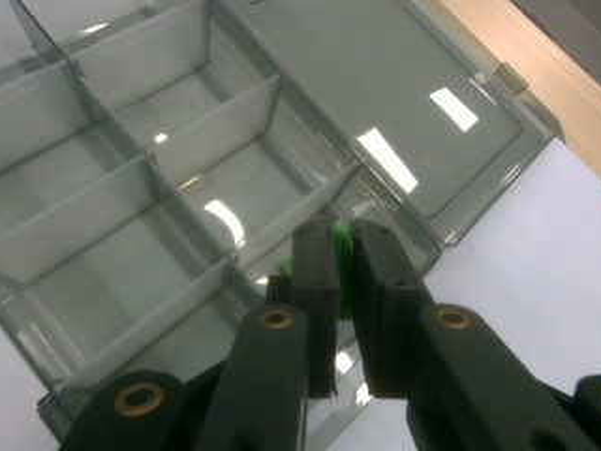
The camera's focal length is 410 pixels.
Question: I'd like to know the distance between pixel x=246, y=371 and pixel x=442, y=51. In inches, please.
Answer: 9.4 inches

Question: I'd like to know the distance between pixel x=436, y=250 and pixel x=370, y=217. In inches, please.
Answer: 1.7 inches

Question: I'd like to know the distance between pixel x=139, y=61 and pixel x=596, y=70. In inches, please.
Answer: 59.3 inches

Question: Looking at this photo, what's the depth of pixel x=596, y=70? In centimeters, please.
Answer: 124.4 centimeters

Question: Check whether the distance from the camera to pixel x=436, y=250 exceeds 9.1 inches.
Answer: no

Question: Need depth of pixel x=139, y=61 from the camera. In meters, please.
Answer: 0.174 meters

